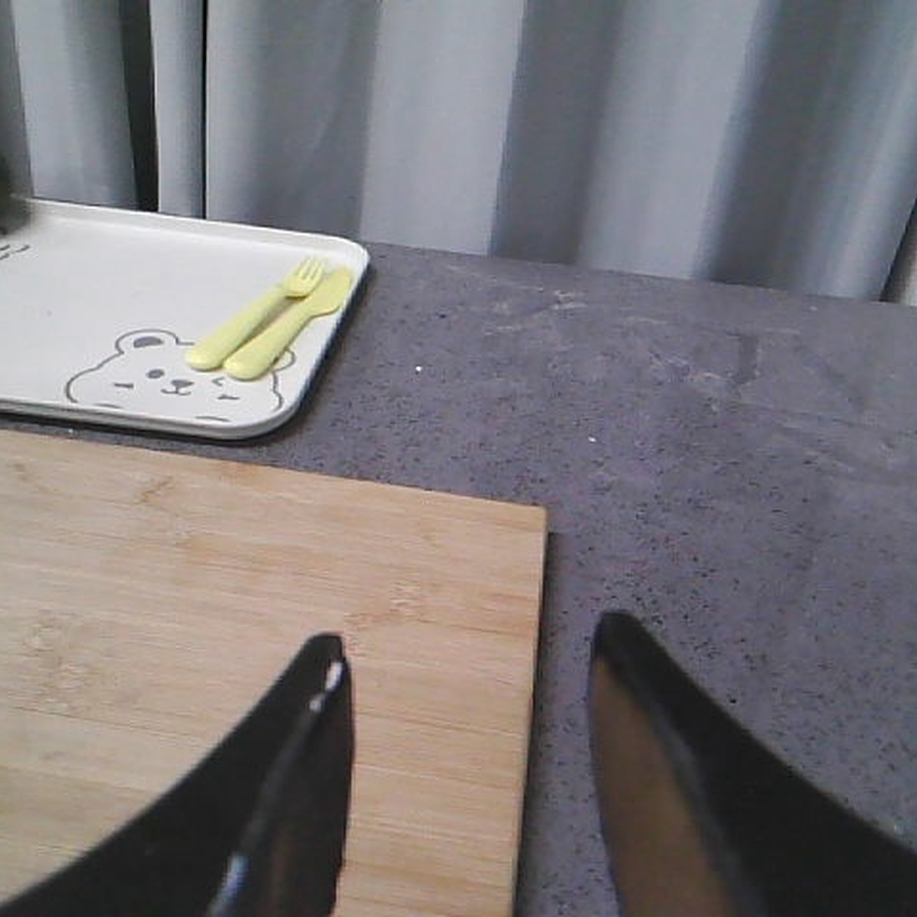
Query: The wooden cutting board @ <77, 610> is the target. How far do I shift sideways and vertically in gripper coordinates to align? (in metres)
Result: Left: 0.147 m; down: 0.113 m
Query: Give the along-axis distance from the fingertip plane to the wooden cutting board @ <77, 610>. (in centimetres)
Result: 20.8 cm
